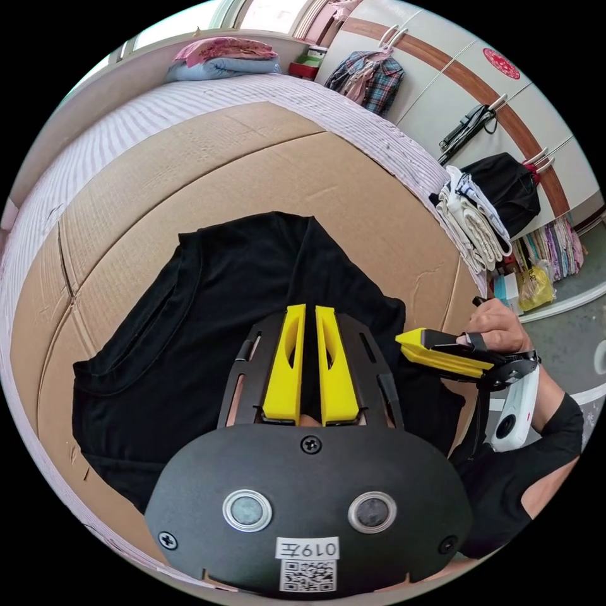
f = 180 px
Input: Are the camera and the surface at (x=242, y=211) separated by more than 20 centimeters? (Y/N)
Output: Y.
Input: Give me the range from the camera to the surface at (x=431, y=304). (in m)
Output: 0.395 meters.
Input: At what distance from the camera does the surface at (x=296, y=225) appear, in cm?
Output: 31.3 centimeters.
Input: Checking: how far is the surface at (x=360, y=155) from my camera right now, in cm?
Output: 47.4 centimeters.
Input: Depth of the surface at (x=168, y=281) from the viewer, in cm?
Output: 23.8 centimeters.
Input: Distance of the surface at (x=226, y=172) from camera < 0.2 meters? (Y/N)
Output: N.
